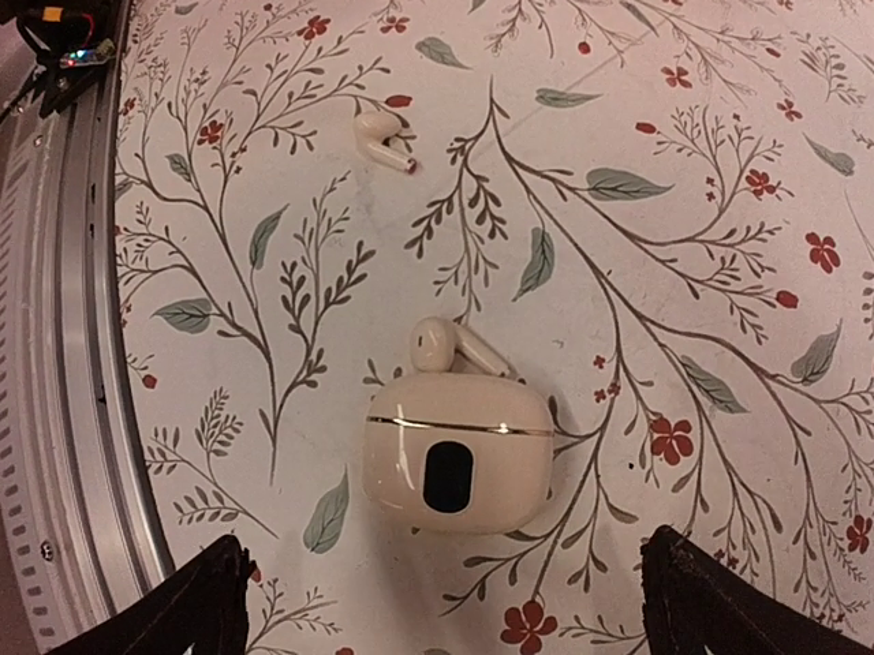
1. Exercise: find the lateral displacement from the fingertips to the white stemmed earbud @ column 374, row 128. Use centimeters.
It's 2.5cm left.
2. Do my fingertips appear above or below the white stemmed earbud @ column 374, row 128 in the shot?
In the shot, the fingertips are below the white stemmed earbud @ column 374, row 128.
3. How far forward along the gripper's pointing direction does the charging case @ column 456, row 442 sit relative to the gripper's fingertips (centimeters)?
The charging case @ column 456, row 442 is 3.1cm ahead.
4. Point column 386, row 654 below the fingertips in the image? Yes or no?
Yes.
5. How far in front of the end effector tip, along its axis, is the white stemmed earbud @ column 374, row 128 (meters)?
About 0.117m.
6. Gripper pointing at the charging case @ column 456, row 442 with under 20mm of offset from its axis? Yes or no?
yes
